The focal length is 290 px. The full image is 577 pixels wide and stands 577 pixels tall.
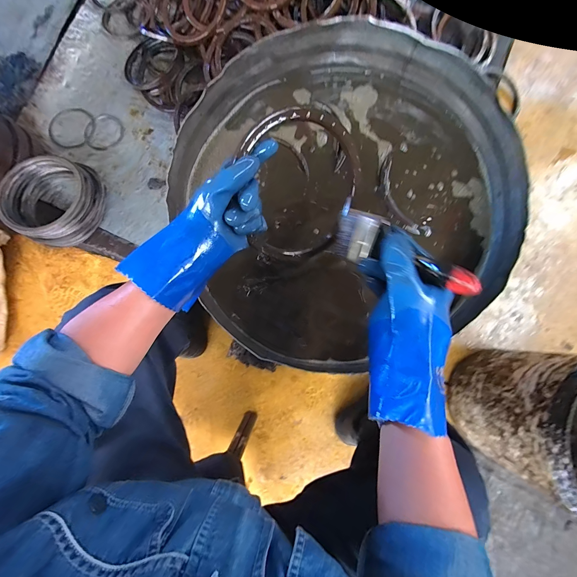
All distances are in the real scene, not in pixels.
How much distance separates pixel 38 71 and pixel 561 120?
62.46 inches

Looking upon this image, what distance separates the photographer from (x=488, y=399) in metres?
0.61

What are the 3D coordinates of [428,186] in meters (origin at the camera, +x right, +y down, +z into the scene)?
(0.254, -0.185, 0.538)

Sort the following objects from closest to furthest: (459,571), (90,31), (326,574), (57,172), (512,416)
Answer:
1. (326,574)
2. (459,571)
3. (512,416)
4. (57,172)
5. (90,31)

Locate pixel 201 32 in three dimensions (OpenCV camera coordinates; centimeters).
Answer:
(-23.1, -67.7, 77.8)

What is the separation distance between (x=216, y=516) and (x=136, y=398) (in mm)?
188

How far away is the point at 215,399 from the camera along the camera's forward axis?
2.568 feet

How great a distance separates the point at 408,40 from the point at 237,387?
81.2cm

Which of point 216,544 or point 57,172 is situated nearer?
point 216,544

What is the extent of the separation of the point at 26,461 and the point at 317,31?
67.4 centimetres

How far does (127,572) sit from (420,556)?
0.776 feet

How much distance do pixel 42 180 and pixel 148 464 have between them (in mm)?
804

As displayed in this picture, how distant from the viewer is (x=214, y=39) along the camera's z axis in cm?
78.5

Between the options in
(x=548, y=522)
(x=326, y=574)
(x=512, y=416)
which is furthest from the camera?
(x=548, y=522)

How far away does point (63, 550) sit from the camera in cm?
19.7

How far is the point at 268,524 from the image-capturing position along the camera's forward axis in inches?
10.18

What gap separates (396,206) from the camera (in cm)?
53.0

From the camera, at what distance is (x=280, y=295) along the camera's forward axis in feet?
1.72

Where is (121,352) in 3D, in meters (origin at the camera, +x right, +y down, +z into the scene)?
(-0.178, 0.069, 0.312)

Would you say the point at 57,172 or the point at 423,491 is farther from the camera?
the point at 57,172

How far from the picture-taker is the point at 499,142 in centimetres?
50.0

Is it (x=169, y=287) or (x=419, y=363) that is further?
(x=169, y=287)

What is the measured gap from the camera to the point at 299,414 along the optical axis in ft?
2.55
